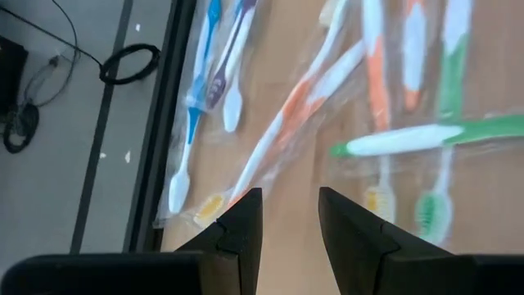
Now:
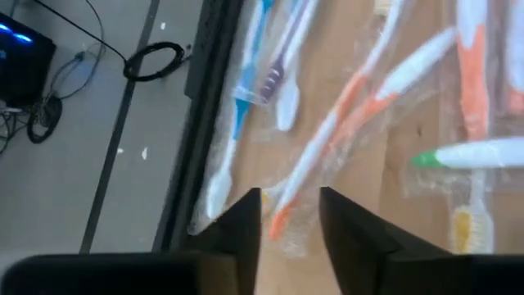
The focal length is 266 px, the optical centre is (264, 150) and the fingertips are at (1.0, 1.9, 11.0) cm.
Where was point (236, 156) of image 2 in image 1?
[191, 158]
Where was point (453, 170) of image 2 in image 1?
[363, 157]
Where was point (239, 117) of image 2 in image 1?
[192, 122]
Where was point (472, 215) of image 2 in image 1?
[379, 193]
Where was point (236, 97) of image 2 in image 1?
[187, 105]
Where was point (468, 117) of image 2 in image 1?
[375, 113]
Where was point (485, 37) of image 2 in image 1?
[383, 47]
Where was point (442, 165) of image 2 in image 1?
[354, 154]
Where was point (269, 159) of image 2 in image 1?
[220, 158]
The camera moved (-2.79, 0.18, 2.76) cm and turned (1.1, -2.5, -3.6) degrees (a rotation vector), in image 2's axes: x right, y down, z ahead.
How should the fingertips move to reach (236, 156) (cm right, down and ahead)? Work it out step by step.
In image 1: (191, 158)
Lens distortion: small
With the camera's turn undone = (191, 158) rotated by (-1.1, 2.5, 3.6) degrees = (203, 159)
Shift in x = 203 - 236 = -33 px
Pixels from centre = 203 - 264 = -61 px
Depth = (focal length * move right - pixels from centre * move ahead) / shift = (266 * (-2.79) - (-61) * 2.76) / (-33) = (-742.14 - (-168.36)) / (-33) = -573.78 / (-33) = 17.4 cm
Right of the camera = (x - centre x) * depth / focal length = (236 - 264) * 17.4 / 266 = -1.8 cm
Down from the camera = (y - centre y) * depth / focal length = (156 - 150) * 17.4 / 266 = 0.4 cm
Offset = (right, down, depth) - fingertips = (-1.8, 0.4, 17.4) - (1.0, 1.9, 11.0) = (-2.8, -1.5, 6.4) cm
Between the fingers? no
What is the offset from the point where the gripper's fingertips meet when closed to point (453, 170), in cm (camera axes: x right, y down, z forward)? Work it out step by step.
In image 1: (363, 157)
Lens distortion: small
With the camera's turn undone = (363, 157) rotated by (-1.1, 2.5, 3.6) degrees = (376, 169)
Shift in x = 376 - 453 = -77 px
Pixels from centre = 376 - 264 = 112 px
Depth = (focal length * move right - pixels from centre * move ahead) / shift = (266 * (-2.79) - 112 * 2.76) / (-77) = (-742.14 - 309.12) / (-77) = -1051.26 / (-77) = 13.7 cm
Right of the camera = (x - centre x) * depth / focal length = (453 - 264) * 13.7 / 266 = 9.7 cm
Down from the camera = (y - centre y) * depth / focal length = (170 - 150) * 13.7 / 266 = 1.0 cm
Offset = (right, down, depth) - fingertips = (9.7, 1.0, 13.7) - (1.0, 1.9, 11.0) = (8.7, -0.9, 2.7) cm
Between the fingers? no
